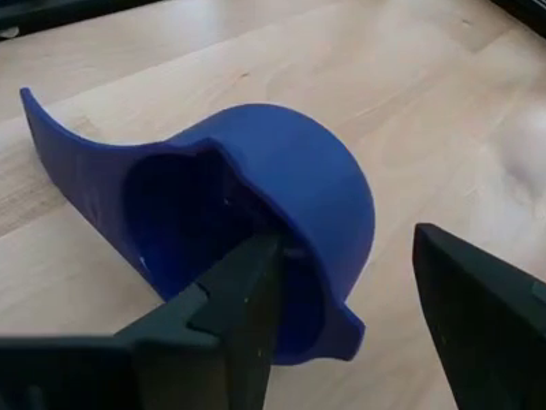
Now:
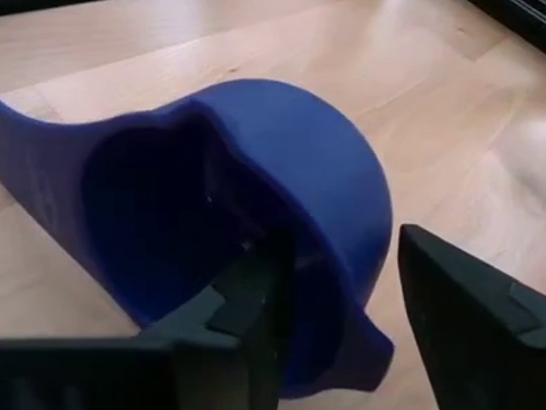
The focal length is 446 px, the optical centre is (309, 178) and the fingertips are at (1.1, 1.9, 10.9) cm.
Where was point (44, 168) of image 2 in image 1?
[90, 179]
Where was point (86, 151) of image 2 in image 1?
[124, 170]
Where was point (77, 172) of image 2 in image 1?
[117, 186]
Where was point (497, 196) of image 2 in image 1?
[488, 188]
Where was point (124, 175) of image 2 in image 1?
[155, 187]
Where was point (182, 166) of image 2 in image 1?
[202, 176]
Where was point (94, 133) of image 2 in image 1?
[130, 156]
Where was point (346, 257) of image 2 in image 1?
[327, 257]
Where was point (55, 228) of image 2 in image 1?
[100, 226]
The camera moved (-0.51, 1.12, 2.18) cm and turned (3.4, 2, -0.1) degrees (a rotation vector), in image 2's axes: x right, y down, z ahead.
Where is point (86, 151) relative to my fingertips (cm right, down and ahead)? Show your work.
Match in image 1: (124, 170)
Lens distortion: small
Without the rotation = (124, 170) rotated by (-3.4, -2, 0.1) degrees = (105, 196)
Parallax in y = 196 − 151 = 45 px
Pixels from centre = 196 − 178 = 18 px
Depth = (focal length × move down − pixels from centre × move ahead) / parallax = (446 × 1.12 − 18 × 2.18) / 45 = (499.52 − 39.24) / 45 = 460.28 / 45 = 10.2 cm
Right of the camera = (x − centre x) × depth / focal length = (86 − 309) × 10.2 / 446 = -5.1 cm
Down from the camera = (y − centre y) × depth / focal length = (151 − 178) × 10.2 / 446 = -0.6 cm
Offset = (right, down, depth) − fingertips = (-5.1, -0.6, 10.2) − (1.1, 1.9, 10.9) = (-6.2, -2.5, -0.7) cm
Would the fingertips close on that exact spot? no
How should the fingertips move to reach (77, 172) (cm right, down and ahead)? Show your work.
Match in image 1: (117, 186)
Lens distortion: small
Without the rotation = (117, 186) rotated by (-3.4, -2, 0.1) degrees = (98, 213)
Parallax in y = 213 − 172 = 41 px
Pixels from centre = 213 − 178 = 35 px
Depth = (focal length × move down − pixels from centre × move ahead) / parallax = (446 × 1.12 − 35 × 2.18) / 41 = (499.52 − 76.3) / 41 = 423.22 / 41 = 10.3 cm
Right of the camera = (x − centre x) × depth / focal length = (77 − 309) × 10.3 / 446 = -5.4 cm
Down from the camera = (y − centre y) × depth / focal length = (172 − 178) × 10.3 / 446 = -0.1 cm
Offset = (right, down, depth) − fingertips = (-5.4, -0.1, 10.3) − (1.1, 1.9, 10.9) = (-6.5, -2.0, -0.6) cm
Would the fingertips close on that exact spot? no
